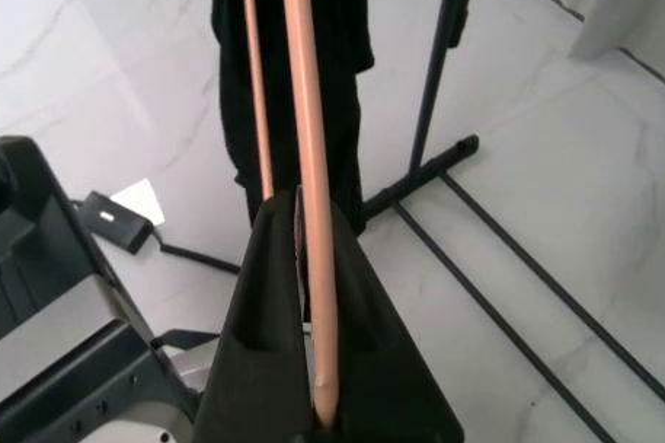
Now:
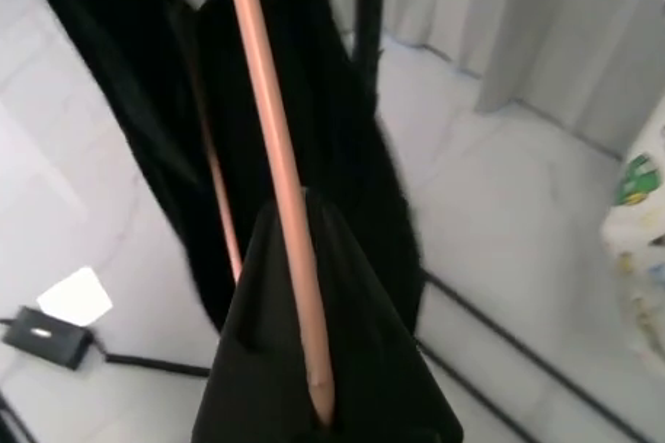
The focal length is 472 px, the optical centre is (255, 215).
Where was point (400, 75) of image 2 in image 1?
[495, 10]
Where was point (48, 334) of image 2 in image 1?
[113, 218]
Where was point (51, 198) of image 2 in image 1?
[127, 96]
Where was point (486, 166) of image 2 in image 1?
[569, 117]
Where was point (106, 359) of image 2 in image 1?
[162, 248]
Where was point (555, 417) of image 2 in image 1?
[586, 369]
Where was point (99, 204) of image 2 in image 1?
[171, 107]
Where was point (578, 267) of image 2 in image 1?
[647, 231]
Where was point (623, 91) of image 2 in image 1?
out of view
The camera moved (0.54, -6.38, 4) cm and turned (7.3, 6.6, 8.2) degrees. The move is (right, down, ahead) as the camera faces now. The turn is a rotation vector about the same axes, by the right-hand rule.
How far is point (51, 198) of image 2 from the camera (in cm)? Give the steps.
Match in image 1: (127, 96)
Lens distortion: small
Corrected for the turn = (127, 96) rotated by (-7.3, -6.6, -8.2) degrees = (58, 178)
Parallax in y = 178 − 198 = -20 px
Pixels from centre = 178 − 215 = -37 px
Depth = (focal length × move down − pixels from centre × move ahead) / parallax = (472 × (-6.38) − (-37) × 4) / (-20) = (-3011.36 − (-148)) / (-20) = -2863.36 / (-20) = 143.2 cm
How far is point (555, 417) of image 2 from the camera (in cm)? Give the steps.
Match in image 1: (586, 369)
Lens distortion: too large to triangulate
Estimated depth ≈ 92.7 cm
